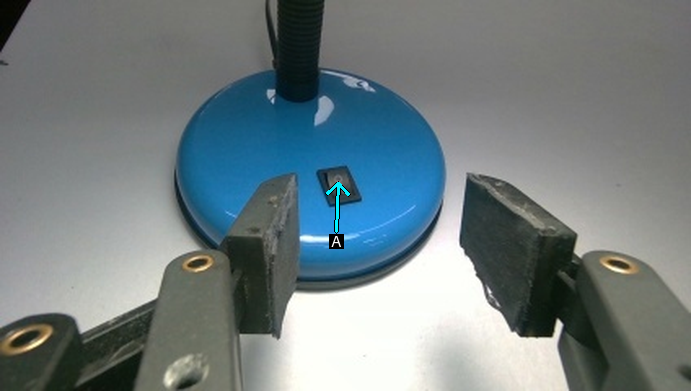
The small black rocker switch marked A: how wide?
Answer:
That'd be about 14 mm.
